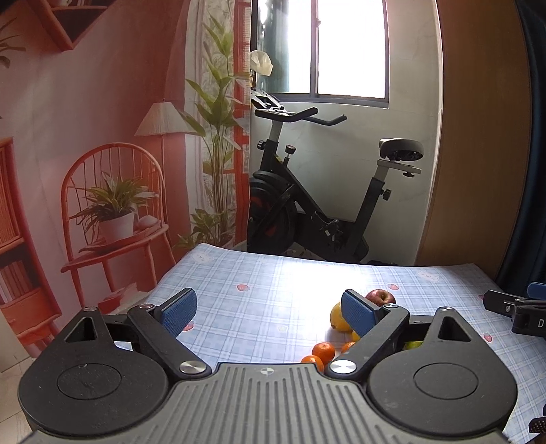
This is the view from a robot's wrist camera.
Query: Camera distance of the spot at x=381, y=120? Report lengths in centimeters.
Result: 117.8
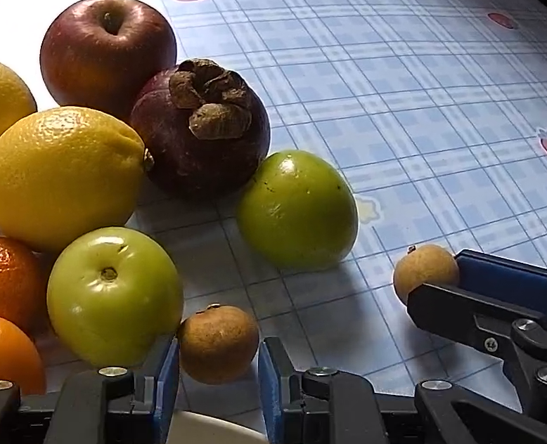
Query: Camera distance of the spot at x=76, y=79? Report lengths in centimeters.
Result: 21.6
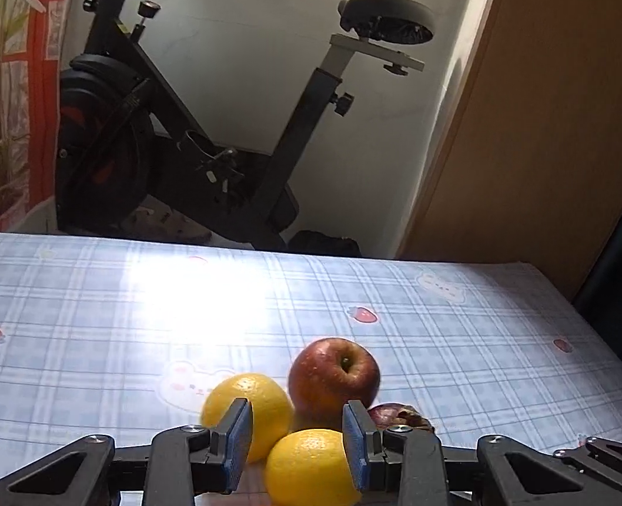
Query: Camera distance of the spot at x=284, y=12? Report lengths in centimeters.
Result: 110.1
